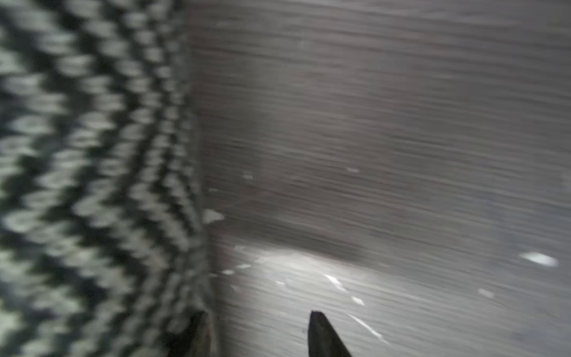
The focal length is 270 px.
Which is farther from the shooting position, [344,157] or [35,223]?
[344,157]

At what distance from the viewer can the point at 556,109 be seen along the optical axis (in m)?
0.096

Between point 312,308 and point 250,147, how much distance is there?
78 millimetres

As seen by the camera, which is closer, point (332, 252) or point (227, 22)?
point (227, 22)

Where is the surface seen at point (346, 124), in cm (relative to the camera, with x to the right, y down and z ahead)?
(2.3, -2.0, 10.7)

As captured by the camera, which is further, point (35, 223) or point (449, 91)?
point (449, 91)

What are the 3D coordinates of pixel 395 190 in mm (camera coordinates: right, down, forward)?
(44, 4, 111)

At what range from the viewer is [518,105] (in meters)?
0.097

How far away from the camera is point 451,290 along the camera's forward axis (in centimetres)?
11.9

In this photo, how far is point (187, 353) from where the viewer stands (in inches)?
2.87

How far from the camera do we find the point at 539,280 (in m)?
0.113

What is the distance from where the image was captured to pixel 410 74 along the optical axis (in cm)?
9.9

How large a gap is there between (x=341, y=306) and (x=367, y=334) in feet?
0.059

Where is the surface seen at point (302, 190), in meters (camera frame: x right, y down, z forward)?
(0.007, 0.005, 0.117)

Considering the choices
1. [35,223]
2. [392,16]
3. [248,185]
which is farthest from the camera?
[248,185]

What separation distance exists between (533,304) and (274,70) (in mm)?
136

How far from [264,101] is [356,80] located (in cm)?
3.6

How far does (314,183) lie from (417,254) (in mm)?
51

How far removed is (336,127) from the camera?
0.353 ft

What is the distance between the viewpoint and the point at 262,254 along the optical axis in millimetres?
129

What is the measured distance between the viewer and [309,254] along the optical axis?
125mm

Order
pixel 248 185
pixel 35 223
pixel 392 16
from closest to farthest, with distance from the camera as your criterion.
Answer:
pixel 35 223
pixel 392 16
pixel 248 185

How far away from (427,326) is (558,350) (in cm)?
4.9
